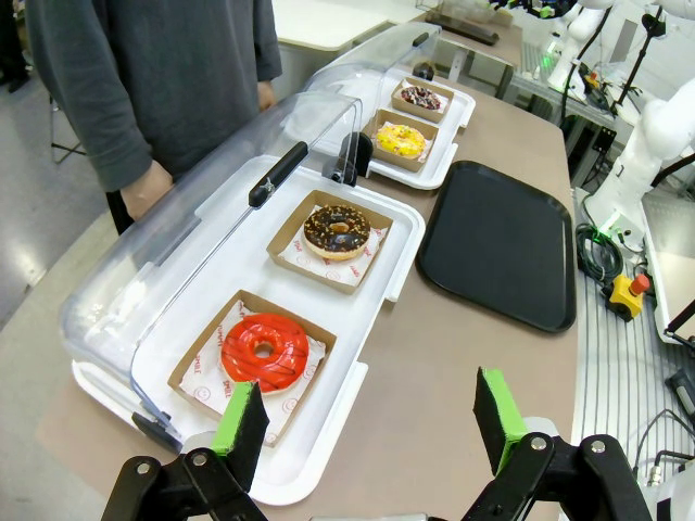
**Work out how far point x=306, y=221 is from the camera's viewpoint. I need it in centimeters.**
about 55.3 cm

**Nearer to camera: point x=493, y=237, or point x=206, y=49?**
point x=206, y=49

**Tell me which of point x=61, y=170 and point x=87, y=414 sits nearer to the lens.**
point x=87, y=414

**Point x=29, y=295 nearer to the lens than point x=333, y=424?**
no

